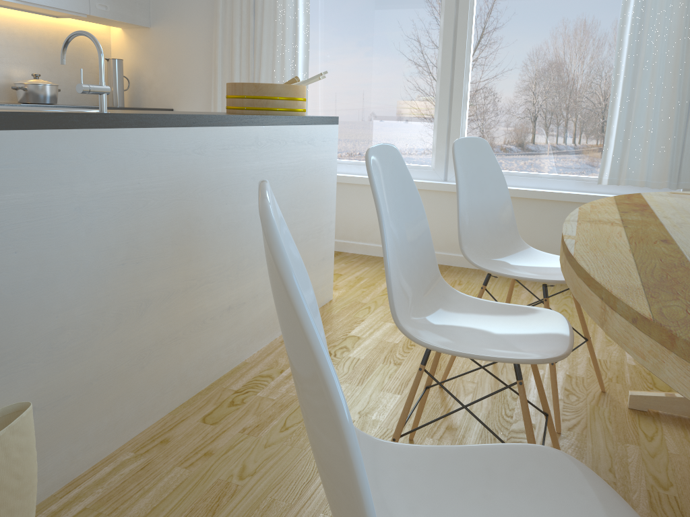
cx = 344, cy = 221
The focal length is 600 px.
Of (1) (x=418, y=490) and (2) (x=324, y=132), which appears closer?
(1) (x=418, y=490)

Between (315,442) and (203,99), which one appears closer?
(315,442)

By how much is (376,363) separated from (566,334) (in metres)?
1.06

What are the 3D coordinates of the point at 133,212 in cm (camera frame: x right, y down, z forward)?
(-59, -2, 167)

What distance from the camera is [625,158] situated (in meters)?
3.38

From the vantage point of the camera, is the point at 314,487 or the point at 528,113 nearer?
the point at 314,487

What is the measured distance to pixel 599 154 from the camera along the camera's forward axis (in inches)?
141

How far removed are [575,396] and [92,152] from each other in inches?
70.2

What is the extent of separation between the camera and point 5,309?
1324 mm

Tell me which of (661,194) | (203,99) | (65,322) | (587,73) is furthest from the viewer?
(203,99)

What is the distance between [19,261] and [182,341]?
2.32 feet

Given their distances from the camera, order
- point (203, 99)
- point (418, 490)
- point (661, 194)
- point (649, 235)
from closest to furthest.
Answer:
point (418, 490), point (649, 235), point (661, 194), point (203, 99)

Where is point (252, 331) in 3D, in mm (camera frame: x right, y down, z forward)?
(-369, 441, 2376)

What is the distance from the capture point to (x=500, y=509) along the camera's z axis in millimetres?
811

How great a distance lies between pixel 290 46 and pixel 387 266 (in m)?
3.05

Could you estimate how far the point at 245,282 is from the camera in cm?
229

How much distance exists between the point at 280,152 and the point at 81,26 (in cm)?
284

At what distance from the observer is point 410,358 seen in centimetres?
242

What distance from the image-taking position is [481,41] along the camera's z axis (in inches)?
147

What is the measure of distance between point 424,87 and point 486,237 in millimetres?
1940

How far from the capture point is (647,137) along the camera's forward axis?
328cm

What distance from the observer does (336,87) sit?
414 cm

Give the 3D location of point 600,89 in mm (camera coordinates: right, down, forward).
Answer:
(1508, -780, 3527)
